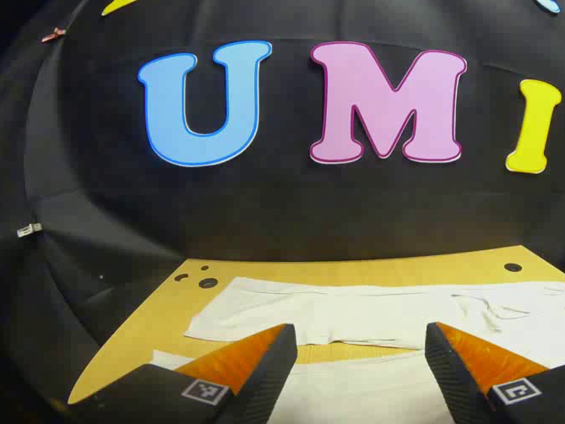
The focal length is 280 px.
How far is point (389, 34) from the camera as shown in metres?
0.417

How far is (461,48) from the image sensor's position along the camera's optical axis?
15.28 inches

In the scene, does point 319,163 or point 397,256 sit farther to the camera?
point 397,256

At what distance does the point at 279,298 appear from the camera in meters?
0.606

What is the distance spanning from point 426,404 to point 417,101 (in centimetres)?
63.9

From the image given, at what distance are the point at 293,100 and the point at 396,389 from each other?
2.085 feet

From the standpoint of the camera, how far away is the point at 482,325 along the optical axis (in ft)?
1.228

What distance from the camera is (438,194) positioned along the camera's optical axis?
56.7 centimetres

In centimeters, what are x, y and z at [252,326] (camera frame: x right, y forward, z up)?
(-7.8, 52.0, -26.7)

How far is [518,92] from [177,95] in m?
0.806

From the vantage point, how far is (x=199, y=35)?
484 millimetres

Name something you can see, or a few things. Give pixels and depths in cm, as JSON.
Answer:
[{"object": "wooden table", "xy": [328, 269], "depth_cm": 71.6}, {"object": "white trousers", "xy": [404, 320], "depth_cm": 45.9}]

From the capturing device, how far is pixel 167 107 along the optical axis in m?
0.564

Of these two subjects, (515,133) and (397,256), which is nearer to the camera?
(515,133)

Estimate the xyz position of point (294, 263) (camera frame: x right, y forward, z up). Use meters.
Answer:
(0.030, 0.773, -0.167)

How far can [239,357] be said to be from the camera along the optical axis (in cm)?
11.6

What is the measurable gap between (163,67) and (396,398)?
867 mm

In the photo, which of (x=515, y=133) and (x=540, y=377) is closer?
(x=540, y=377)
